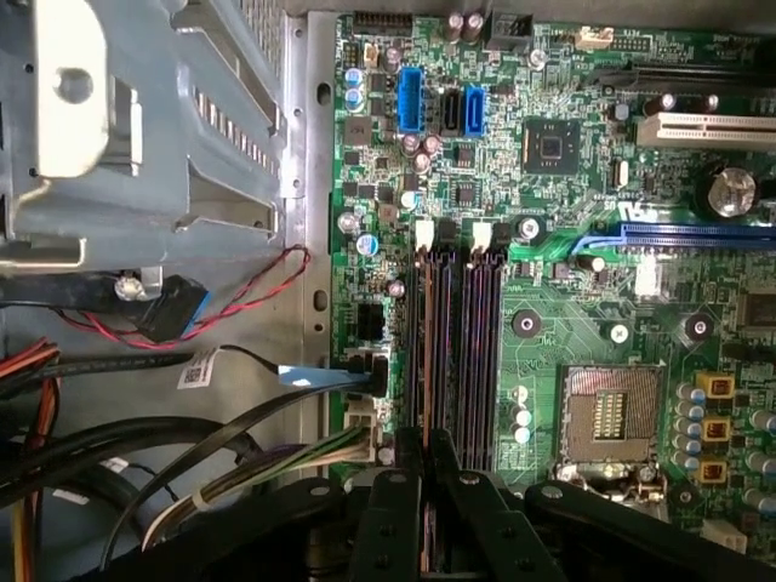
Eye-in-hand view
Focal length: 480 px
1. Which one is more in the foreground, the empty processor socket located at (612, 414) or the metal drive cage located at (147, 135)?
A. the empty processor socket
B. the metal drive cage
B
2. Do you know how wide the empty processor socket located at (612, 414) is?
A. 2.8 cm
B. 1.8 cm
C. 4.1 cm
C
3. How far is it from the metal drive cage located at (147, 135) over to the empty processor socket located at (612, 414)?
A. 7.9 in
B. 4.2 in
A
